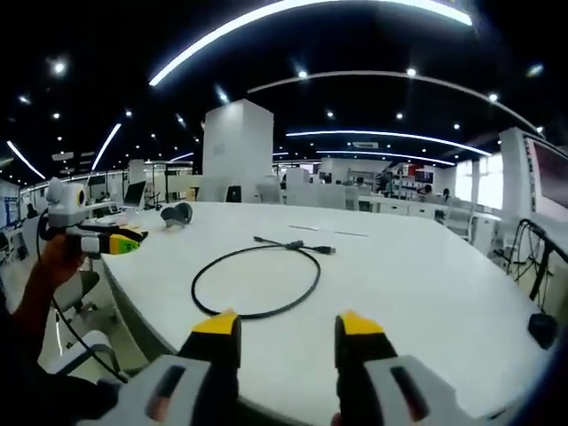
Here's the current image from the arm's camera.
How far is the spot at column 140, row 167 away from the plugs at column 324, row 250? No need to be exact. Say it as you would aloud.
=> seven hundred seventeen centimetres
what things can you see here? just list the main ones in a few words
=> table, cable, gripper, hand, pillar, ceiling lights
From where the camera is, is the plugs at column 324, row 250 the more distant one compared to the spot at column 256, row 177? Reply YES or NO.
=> NO
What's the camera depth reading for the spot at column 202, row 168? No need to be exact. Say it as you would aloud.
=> three hundred forty-five centimetres
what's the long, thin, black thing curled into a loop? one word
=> cable
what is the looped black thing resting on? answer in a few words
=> the white table
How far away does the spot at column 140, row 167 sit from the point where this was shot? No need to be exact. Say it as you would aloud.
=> four hundred eighty-nine centimetres
